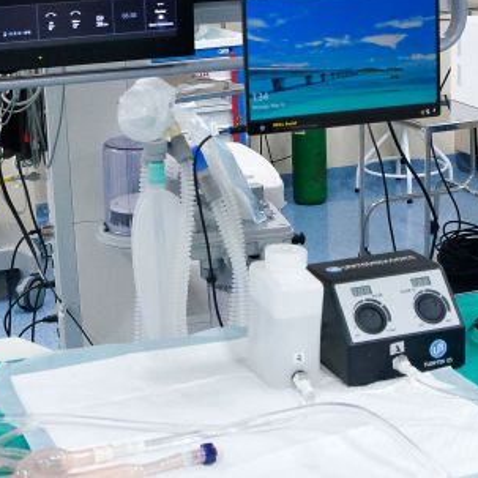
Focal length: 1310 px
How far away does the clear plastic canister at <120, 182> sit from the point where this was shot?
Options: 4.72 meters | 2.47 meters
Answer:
2.47 meters
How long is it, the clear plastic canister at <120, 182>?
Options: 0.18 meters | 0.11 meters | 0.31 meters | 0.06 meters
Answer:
0.18 meters
